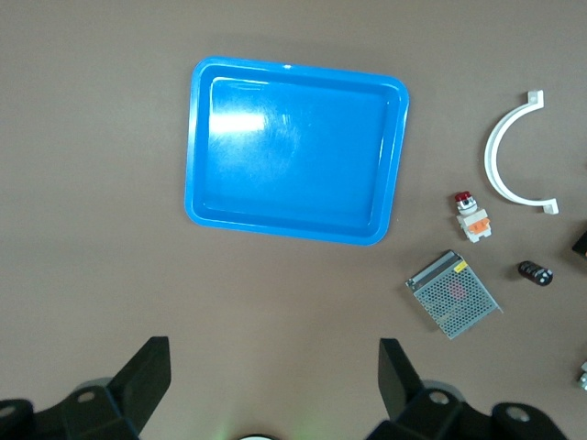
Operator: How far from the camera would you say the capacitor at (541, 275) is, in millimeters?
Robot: It's 560 millimeters away.
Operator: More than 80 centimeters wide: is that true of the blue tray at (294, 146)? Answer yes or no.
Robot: no
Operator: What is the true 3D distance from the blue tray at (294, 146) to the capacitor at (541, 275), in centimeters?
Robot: roughly 44.5 centimeters
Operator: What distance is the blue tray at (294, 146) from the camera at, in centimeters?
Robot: Approximately 58.4 centimeters.
